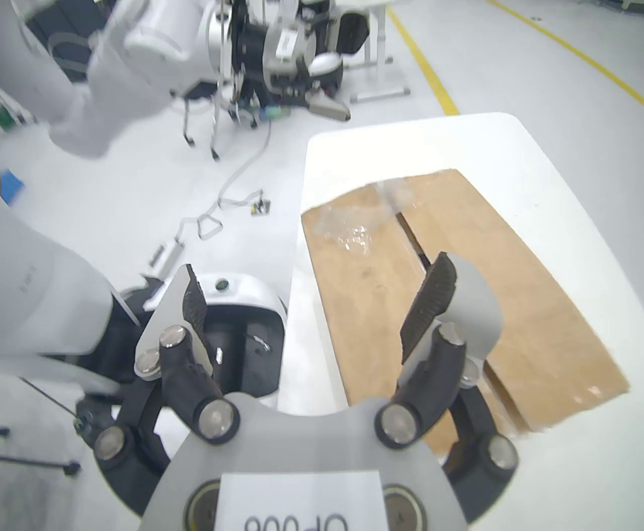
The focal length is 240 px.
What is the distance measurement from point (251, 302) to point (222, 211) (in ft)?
3.12

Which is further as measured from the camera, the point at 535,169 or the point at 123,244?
the point at 123,244

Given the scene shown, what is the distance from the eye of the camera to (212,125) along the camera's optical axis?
2172 mm

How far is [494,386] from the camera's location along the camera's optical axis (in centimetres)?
19.8

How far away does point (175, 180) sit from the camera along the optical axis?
1850 mm

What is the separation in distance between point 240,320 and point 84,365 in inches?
16.67

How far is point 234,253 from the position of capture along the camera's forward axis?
1349 millimetres

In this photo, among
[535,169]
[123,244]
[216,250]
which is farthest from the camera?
[123,244]

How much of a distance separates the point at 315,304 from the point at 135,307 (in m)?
0.76

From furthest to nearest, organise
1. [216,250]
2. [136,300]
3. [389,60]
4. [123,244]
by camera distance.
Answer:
[389,60], [123,244], [216,250], [136,300]

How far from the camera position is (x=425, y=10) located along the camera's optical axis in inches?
110.23

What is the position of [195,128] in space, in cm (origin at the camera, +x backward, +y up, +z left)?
(-221.5, 124.7, 106.2)

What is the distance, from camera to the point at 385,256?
28.5 cm

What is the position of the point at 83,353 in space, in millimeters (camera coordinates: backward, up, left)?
(-467, -185, 451)

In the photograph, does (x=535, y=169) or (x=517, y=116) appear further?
(x=517, y=116)

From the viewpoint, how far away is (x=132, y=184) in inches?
76.80

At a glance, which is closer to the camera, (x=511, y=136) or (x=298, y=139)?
(x=511, y=136)

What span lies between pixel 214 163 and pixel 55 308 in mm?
1729

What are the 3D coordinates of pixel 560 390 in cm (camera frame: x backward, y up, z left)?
(-18.0, -10.9, -21.3)

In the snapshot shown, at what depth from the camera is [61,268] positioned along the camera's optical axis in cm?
39.5

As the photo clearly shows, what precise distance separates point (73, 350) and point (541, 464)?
0.76 m

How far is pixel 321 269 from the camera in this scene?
0.979 feet

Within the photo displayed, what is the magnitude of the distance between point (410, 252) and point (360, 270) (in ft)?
0.21
